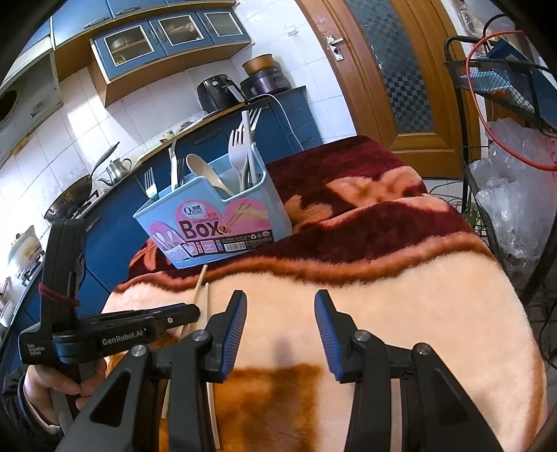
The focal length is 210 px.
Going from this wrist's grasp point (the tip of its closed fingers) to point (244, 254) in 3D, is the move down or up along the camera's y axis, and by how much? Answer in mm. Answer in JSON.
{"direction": "up", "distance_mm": 21}

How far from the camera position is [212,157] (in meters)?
0.878

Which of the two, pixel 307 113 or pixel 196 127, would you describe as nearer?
pixel 196 127

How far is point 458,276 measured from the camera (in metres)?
0.113

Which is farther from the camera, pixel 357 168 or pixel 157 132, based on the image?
pixel 157 132

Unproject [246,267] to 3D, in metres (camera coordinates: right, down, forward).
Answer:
(-0.035, 0.028, 0.228)

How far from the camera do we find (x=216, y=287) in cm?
22.2

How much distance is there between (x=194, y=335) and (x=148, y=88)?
1566mm

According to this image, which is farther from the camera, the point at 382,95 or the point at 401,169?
the point at 382,95

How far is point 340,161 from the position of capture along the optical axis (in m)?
0.347

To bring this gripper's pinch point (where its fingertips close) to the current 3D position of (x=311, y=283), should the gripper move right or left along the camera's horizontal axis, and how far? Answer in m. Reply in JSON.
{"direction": "right", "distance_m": 0.026}

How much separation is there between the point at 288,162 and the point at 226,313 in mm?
412

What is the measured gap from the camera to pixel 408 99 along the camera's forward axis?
84.4 centimetres

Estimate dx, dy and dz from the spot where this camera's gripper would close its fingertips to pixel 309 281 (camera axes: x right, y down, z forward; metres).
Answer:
(0.024, -0.003, 0.047)

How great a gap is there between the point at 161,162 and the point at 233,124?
41.4cm

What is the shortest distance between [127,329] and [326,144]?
1.628 ft

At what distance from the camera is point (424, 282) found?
4.95 inches

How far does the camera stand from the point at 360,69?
852mm

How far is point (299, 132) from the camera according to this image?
126.6 cm

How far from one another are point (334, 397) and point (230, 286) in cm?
14.9

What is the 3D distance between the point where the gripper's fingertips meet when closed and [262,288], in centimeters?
6.6

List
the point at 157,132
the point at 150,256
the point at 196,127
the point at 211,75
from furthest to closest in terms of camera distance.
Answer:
the point at 211,75 → the point at 157,132 → the point at 196,127 → the point at 150,256

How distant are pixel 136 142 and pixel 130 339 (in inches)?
52.70

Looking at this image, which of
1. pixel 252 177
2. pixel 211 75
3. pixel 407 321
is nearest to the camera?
pixel 407 321

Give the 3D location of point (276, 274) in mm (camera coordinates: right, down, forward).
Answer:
(-2, 31, 199)

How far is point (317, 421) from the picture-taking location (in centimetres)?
8.8

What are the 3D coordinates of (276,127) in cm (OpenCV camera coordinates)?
(-1.6, -66.1, 111.6)
